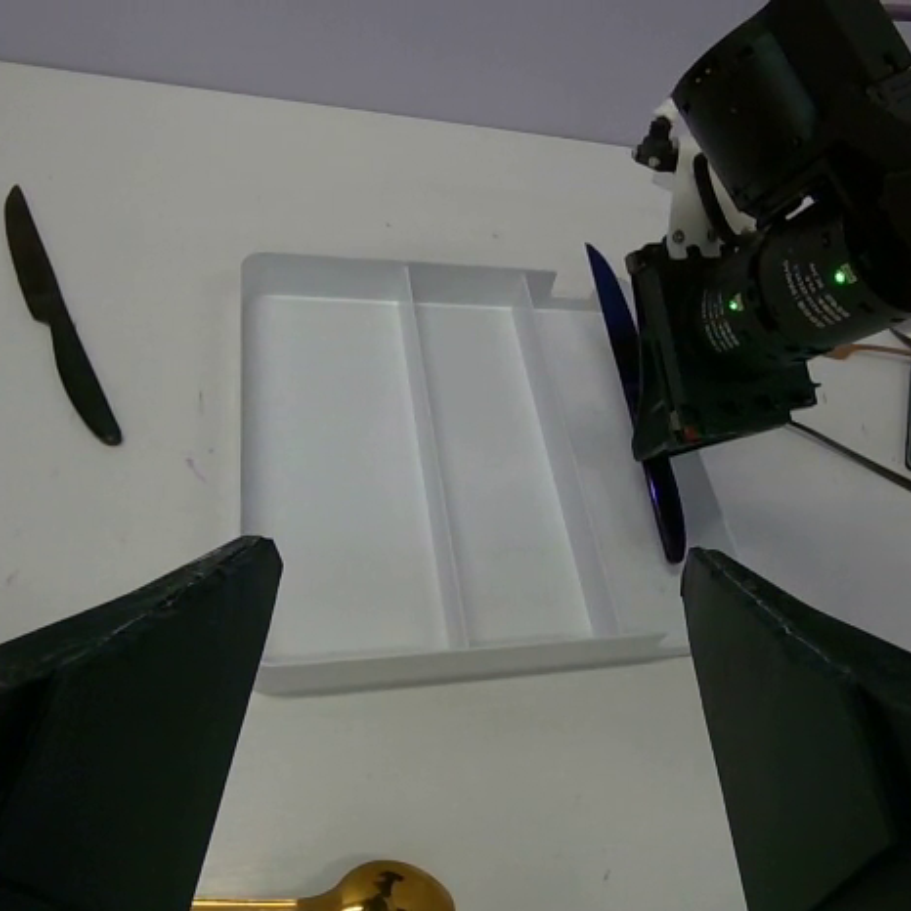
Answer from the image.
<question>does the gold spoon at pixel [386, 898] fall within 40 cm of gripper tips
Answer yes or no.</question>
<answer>yes</answer>
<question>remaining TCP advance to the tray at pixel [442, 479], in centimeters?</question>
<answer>Estimated 19.6 cm.</answer>
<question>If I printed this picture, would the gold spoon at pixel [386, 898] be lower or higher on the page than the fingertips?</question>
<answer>In the picture, the gold spoon at pixel [386, 898] appears lower than the fingertips.</answer>
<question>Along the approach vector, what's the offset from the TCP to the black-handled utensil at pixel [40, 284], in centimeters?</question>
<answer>The black-handled utensil at pixel [40, 284] is 28.5 cm ahead.</answer>
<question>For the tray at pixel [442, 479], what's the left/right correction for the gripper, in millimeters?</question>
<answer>Should be 32 mm left.</answer>
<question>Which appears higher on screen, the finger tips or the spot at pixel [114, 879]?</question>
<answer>In the picture, the finger tips appear higher than the spot at pixel [114, 879].</answer>
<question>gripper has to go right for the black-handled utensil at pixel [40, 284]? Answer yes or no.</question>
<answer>no</answer>
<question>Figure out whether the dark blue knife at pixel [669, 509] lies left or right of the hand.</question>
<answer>The answer is right.</answer>
